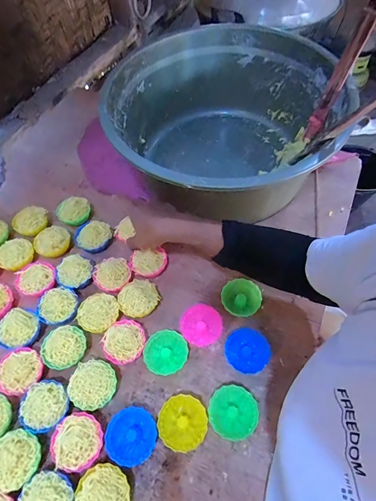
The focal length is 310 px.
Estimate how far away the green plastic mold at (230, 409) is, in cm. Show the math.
Opposite edges: (233, 383), (233, 441)
Physical span ≈ 7.5 cm
Apparent span = 441 - 383 = 58 px
Depth = focal length · physical span / apparent span = 310 · 7.5 / 58 = 40.1 cm
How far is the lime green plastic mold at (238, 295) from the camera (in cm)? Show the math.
Opposite edges: (220, 297), (262, 297)
Physical span ≈ 6.7 cm
Apparent span = 262 - 220 = 42 px
Depth = focal length · physical span / apparent span = 310 · 6.7 / 42 = 49.5 cm
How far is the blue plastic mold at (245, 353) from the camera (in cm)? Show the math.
Opposite edges: (247, 327), (247, 374)
Physical span ≈ 6.8 cm
Apparent span = 374 - 327 = 47 px
Depth = focal length · physical span / apparent span = 310 · 6.8 / 47 = 44.9 cm
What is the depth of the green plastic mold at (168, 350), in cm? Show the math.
Opposite edges: (165, 329), (165, 376)
Physical span ≈ 6.8 cm
Apparent span = 376 - 329 = 47 px
Depth = focal length · physical span / apparent span = 310 · 6.8 / 47 = 44.9 cm
